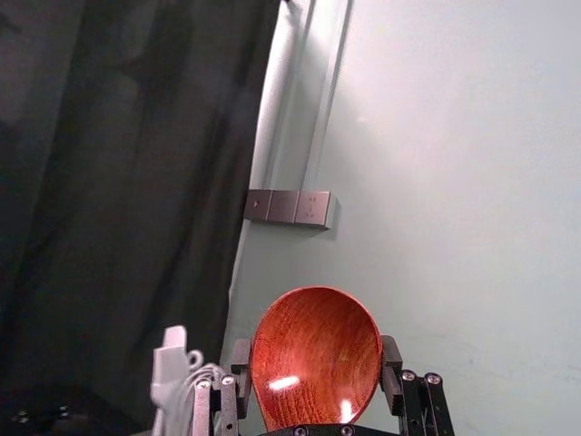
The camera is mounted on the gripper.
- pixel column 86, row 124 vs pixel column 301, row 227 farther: pixel column 301, row 227
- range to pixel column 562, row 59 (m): 0.70
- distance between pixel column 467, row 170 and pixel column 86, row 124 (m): 0.81
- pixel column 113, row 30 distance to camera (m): 0.78
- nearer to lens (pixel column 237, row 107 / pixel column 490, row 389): pixel column 490, row 389
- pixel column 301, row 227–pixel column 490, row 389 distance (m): 0.53
